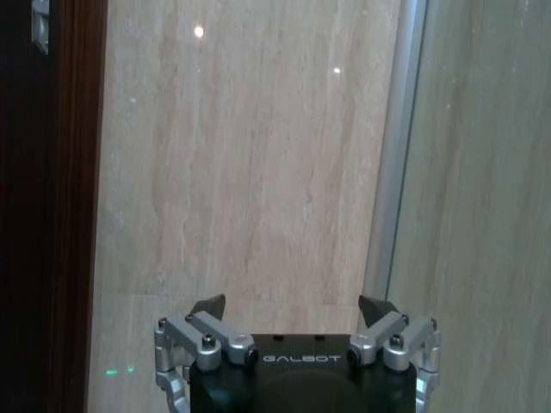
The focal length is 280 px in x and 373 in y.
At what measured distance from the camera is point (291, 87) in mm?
516

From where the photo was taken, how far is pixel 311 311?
1.888 feet

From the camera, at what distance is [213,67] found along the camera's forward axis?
0.476 meters

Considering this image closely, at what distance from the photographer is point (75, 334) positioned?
434 mm

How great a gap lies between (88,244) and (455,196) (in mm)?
579

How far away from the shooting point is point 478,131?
0.412m

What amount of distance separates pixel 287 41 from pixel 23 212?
0.540m

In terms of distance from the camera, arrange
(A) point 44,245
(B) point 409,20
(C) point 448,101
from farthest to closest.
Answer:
1. (B) point 409,20
2. (C) point 448,101
3. (A) point 44,245

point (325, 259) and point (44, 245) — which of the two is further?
point (325, 259)

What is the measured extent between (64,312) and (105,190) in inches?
6.08

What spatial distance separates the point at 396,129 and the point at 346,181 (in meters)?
0.123

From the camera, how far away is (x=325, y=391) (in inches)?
4.40

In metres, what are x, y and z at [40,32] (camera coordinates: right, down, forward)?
(-0.414, -0.231, 0.480)

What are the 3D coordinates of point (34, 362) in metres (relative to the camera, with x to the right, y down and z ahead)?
(-0.472, 0.222, 0.533)

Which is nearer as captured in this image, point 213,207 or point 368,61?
point 213,207

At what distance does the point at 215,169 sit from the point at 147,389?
323mm

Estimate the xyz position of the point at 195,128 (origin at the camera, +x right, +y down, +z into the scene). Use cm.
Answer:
(-14.4, -10.5, 47.8)

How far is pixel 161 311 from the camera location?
493 millimetres

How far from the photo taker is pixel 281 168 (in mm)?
528

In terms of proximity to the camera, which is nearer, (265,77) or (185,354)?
(185,354)

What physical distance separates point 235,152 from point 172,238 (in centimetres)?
15.9

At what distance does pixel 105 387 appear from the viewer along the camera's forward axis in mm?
478

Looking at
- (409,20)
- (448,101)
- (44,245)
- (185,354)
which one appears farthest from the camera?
(409,20)
